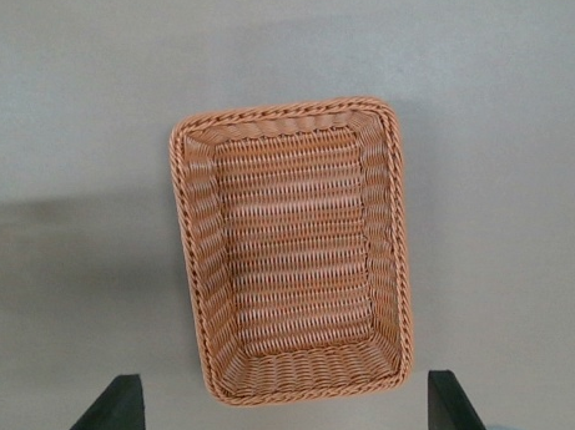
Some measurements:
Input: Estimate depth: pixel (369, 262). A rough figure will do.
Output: ~59 cm
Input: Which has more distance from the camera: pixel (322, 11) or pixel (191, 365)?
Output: pixel (191, 365)
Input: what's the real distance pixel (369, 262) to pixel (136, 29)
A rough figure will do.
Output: ~38 cm
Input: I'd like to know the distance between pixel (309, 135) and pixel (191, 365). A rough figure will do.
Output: ~33 cm
